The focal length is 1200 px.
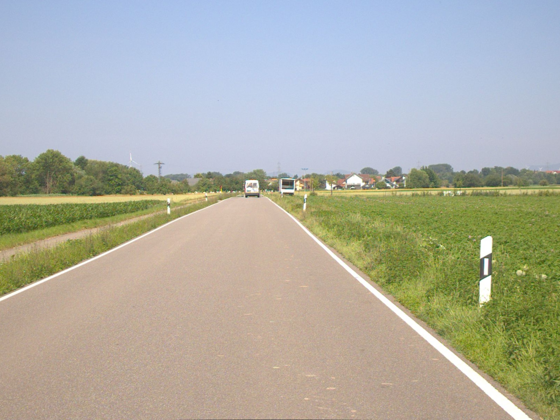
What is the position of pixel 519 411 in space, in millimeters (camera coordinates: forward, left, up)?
(8341, -1662, -1387)

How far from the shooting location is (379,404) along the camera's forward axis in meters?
8.49

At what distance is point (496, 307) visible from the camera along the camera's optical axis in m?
12.4

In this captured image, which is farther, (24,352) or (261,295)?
(261,295)

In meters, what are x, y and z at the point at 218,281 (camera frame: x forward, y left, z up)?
(19.17, 0.98, -1.14)

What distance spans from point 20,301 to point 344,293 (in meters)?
4.69

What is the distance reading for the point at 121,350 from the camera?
1131 centimetres

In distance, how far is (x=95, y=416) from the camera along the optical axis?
813 centimetres

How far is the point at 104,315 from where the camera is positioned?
1455 cm

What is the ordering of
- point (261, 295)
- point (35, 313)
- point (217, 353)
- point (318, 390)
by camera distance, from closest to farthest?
point (318, 390)
point (217, 353)
point (35, 313)
point (261, 295)

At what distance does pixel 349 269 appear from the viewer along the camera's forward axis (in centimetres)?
2268

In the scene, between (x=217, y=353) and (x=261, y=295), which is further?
(x=261, y=295)

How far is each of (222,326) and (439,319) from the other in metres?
2.61

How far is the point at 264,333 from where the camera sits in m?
12.4

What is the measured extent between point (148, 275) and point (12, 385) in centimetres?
1181

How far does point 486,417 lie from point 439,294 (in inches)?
253

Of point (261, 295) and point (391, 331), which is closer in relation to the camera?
point (391, 331)

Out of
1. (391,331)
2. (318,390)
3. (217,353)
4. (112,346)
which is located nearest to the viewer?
(318,390)

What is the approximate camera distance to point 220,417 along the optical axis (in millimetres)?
7926

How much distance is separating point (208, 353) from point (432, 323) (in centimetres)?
371

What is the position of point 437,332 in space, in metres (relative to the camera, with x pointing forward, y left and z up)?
(12.87, -1.69, -1.30)

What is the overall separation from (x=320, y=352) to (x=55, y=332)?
3446 millimetres

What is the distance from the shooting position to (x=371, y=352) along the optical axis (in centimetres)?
1122
